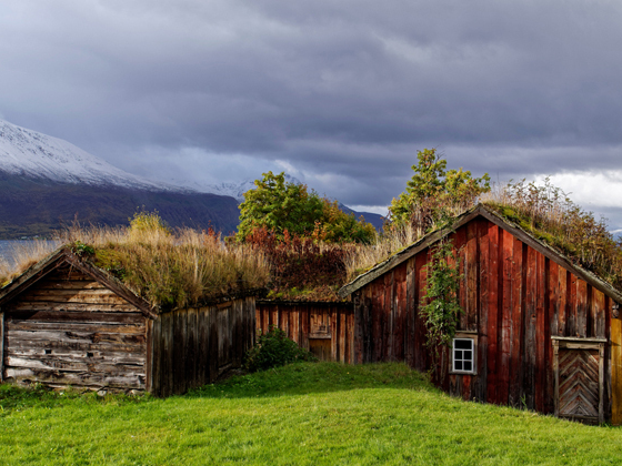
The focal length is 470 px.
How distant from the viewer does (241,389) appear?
12.0 metres

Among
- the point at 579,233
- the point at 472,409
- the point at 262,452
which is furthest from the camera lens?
the point at 579,233

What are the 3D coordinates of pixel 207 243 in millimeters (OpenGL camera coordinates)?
(-3263, -334, -14610)

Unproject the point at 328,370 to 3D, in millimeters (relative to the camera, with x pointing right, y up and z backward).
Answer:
(512, -4105, -13960)

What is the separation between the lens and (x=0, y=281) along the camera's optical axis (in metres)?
11.8

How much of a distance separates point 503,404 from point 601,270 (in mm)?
5266

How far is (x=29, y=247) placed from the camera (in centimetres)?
1251

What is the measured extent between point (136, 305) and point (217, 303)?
306cm

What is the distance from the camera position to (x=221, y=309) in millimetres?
13999

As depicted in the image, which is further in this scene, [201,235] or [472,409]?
[201,235]

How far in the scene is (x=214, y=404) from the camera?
10.3m

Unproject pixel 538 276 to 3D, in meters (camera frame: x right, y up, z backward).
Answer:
(7.17, -1.39, -14.81)

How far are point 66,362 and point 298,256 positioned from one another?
14297mm

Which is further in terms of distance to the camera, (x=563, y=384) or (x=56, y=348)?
(x=563, y=384)

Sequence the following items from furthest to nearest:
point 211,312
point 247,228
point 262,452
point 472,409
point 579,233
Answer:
point 247,228, point 579,233, point 211,312, point 472,409, point 262,452

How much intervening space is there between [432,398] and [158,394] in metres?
6.42

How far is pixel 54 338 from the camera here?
1142cm

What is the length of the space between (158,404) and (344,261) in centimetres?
1396

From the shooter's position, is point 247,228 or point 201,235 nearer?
point 201,235

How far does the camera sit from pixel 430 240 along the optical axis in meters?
15.1

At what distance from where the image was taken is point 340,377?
513 inches

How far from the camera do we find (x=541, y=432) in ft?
29.7

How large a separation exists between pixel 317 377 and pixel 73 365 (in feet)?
20.5
